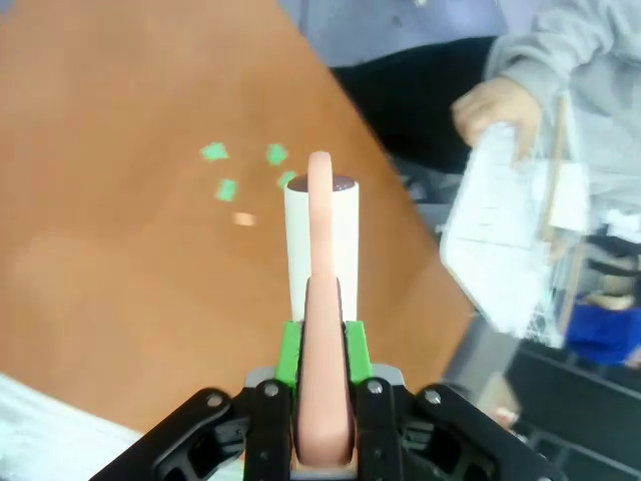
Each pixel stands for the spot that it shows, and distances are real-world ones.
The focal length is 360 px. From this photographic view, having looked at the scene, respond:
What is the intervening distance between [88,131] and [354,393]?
0.371 metres

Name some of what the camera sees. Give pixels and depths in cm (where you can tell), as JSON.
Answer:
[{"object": "table", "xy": [111, 261], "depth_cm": 36.7}, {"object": "scraps", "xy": [226, 189], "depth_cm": 44.4}, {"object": "rack", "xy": [511, 242]}, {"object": "roller", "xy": [321, 230], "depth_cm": 15.7}]

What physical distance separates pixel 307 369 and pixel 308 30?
5.403ft

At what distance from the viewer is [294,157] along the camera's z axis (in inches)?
19.67

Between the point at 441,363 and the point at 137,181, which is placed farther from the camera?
the point at 441,363

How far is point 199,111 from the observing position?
0.395 m

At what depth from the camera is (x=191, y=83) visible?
379mm

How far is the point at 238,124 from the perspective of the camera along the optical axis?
43.3 cm

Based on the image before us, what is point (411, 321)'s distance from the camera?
78.9 centimetres

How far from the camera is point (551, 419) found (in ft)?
10.724

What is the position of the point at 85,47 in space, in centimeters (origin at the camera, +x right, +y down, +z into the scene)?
(-24.8, -21.1, 28.7)

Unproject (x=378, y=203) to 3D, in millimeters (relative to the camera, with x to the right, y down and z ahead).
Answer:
(104, -75, 632)

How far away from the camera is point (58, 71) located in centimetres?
27.5

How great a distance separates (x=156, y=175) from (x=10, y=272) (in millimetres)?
204

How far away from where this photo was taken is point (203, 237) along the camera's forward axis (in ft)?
1.436

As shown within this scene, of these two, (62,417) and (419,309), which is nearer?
(62,417)

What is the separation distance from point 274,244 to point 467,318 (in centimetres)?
73.3

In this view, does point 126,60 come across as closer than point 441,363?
Yes
